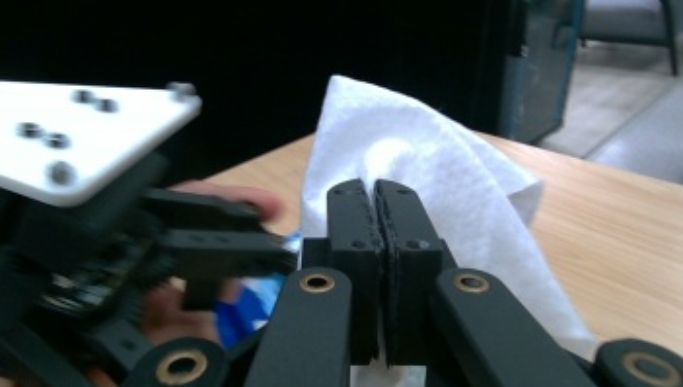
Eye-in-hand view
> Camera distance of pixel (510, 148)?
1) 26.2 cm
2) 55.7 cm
2
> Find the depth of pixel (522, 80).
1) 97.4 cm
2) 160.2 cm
2
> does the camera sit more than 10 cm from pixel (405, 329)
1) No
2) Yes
1
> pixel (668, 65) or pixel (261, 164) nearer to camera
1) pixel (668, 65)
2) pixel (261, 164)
2
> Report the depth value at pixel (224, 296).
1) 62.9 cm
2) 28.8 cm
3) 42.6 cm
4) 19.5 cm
4
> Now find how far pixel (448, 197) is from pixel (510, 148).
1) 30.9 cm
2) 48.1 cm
2
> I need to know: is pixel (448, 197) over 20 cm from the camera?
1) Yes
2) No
2
